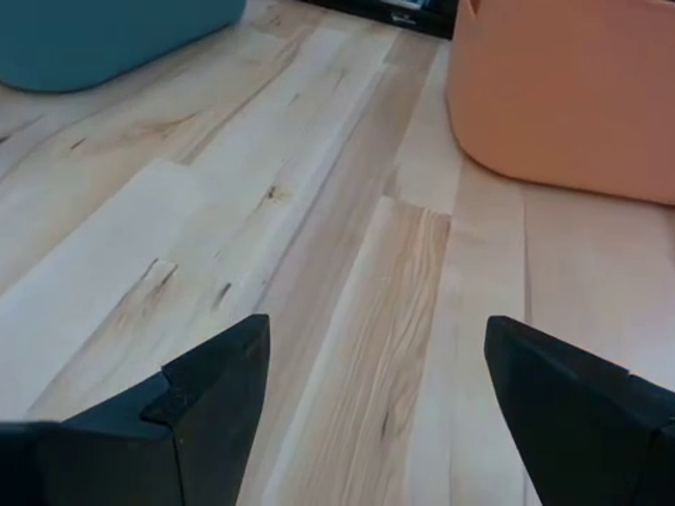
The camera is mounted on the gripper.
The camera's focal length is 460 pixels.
How long would a straight line from the spot at x=627, y=183 to the table located at x=371, y=380 be?
A. 0.23m
B. 0.11m
A
I'd like to know which is nearer the camera: the table located at x=371, y=380 or the spot at x=627, y=183.
A. the spot at x=627, y=183
B. the table located at x=371, y=380
B
Estimate the camera's range to the spot at x=428, y=61.
A. 0.25m
B. 0.43m
C. 0.75m
D. 1.30m
B
Could you estimate how far the spot at x=259, y=323 is from the camera?
A. 0.10m
B. 0.16m
A
Range to the spot at x=61, y=151?
A. 0.26m
B. 0.52m
A
Please compute the straight-line distance between the spot at x=58, y=207 and the spot at x=259, y=323.
A. 0.18m
B. 0.09m
C. 0.36m
A
Is the separation between the spot at x=58, y=207 and the camera under 0.4m?
A. No
B. Yes
B
Judging from the image, how far is the spot at x=61, y=151 from the spot at x=428, y=61?
A. 0.32m
B. 0.15m
A
